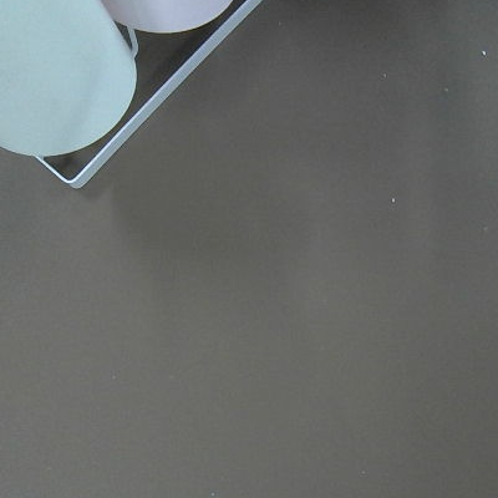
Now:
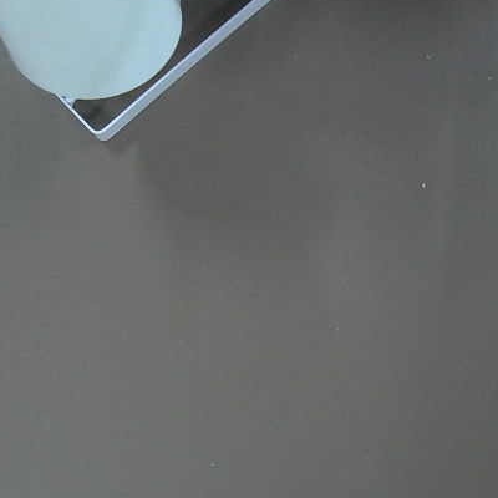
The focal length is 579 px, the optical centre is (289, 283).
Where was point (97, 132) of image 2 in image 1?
[70, 181]
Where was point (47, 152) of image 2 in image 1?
[24, 205]
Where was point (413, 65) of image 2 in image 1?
[372, 84]
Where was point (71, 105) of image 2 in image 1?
[42, 159]
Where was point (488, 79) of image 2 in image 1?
[446, 90]
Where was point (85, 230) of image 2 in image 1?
[67, 277]
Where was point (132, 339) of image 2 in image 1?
[123, 378]
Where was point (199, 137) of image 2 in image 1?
[170, 175]
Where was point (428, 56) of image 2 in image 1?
[385, 74]
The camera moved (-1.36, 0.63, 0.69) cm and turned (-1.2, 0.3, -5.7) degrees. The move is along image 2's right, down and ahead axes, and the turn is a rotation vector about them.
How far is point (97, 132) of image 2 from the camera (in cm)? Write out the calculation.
Match in image 1: (70, 181)
Lens distortion: small
Without the rotation = (70, 181) rotated by (1.2, -0.3, 5.7) degrees = (77, 147)
Parallax in x = 77 - 97 = -20 px
Pixels from centre = 77 - 289 = -212 px
Depth = (focal length * move right - pixels from centre * move ahead) / parallax = (579 * (-1.36) - (-212) * 0.69) / (-20) = (-787.44 - (-146.28)) / (-20) = -641.16 / (-20) = 32.1 cm
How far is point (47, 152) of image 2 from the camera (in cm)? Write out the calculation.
Match in image 1: (24, 205)
Lens distortion: small
Without the rotation = (24, 205) rotated by (1.2, -0.3, 5.7) degrees = (29, 166)
Parallax in x = 29 - 47 = -18 px
Pixels from centre = 29 - 289 = -260 px
Depth = (focal length * move right - pixels from centre * move ahead) / parallax = (579 * (-1.36) - (-260) * 0.69) / (-18) = (-787.44 - (-179.4)) / (-18) = -608.04 / (-18) = 33.8 cm
